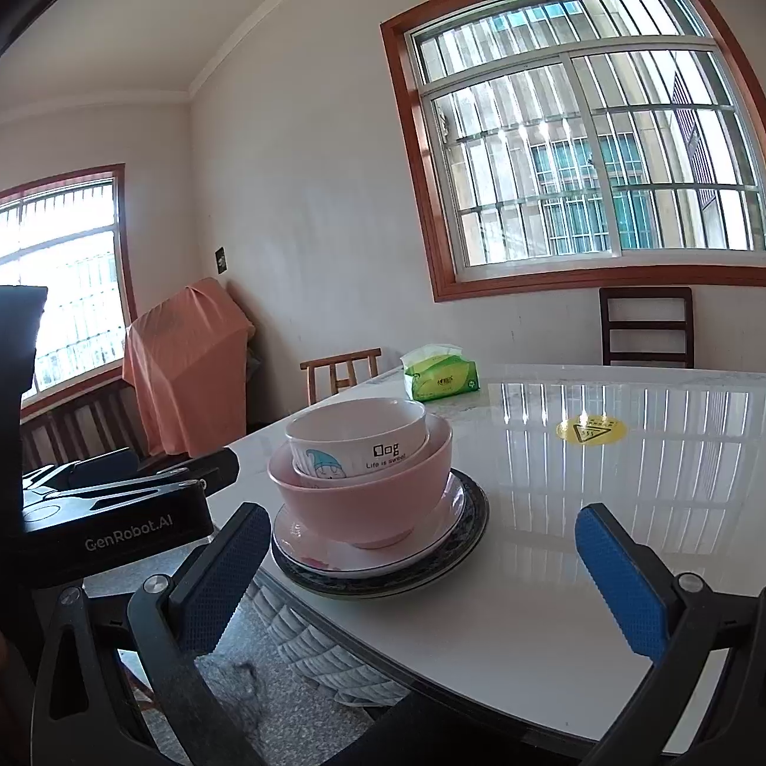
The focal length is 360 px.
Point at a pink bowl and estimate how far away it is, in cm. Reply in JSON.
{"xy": [380, 511], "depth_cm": 22.9}
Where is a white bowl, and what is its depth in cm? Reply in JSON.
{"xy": [324, 429], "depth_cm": 30.7}
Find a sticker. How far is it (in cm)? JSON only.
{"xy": [586, 429], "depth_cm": 45.6}
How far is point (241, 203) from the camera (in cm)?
202.8
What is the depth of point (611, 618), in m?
0.184
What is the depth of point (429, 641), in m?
0.203
